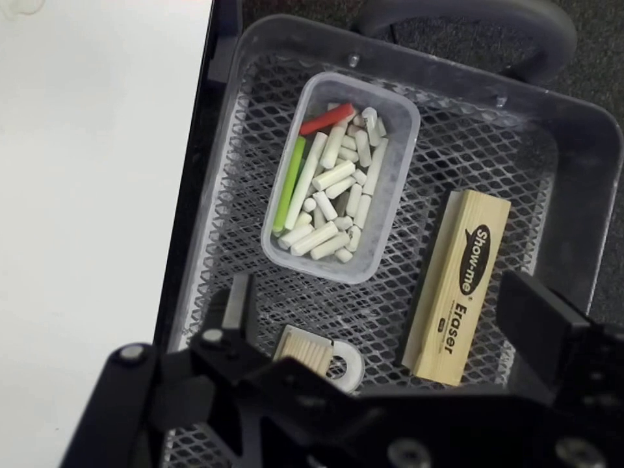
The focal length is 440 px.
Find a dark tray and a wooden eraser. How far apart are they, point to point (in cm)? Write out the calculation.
Dark tray: pixel (583, 208), depth ≈ 35.0 cm
Wooden eraser: pixel (459, 292), depth ≈ 34.4 cm
Gap in the image plane ≈ 11.9 cm
Depth gap = 35.0 - 34.4 = 0.6 cm
Total distance = √(gap in the image plane² + depth gap²) = √(11.9² + 0.6²) = 11.9 cm
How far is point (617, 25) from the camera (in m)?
1.09
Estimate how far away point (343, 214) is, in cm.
36.0
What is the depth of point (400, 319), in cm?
38.0
